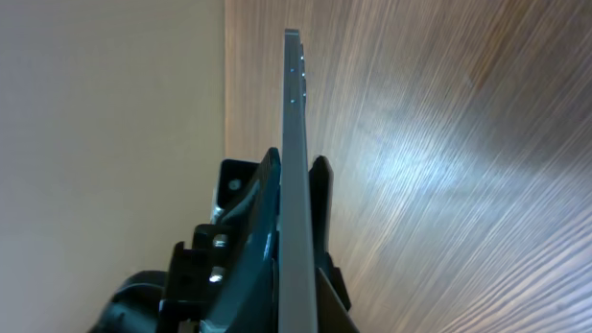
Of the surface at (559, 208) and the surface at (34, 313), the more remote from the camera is the surface at (34, 313).
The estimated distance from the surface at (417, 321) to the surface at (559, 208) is 268 millimeters.
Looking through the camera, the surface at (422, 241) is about 389 millimeters away.
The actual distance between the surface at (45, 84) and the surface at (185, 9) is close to 211 millimeters.
